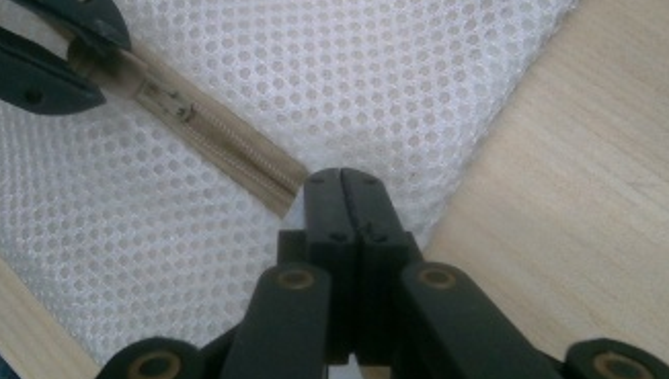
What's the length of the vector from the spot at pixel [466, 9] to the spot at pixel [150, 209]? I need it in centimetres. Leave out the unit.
9.4

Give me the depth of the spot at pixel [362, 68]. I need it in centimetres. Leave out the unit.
11.2

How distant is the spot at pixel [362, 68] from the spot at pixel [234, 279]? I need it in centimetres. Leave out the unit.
6.1

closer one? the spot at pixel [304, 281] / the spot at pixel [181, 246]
spot at pixel [304, 281]

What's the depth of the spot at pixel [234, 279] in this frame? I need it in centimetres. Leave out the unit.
10.8

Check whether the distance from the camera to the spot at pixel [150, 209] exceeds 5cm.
Yes

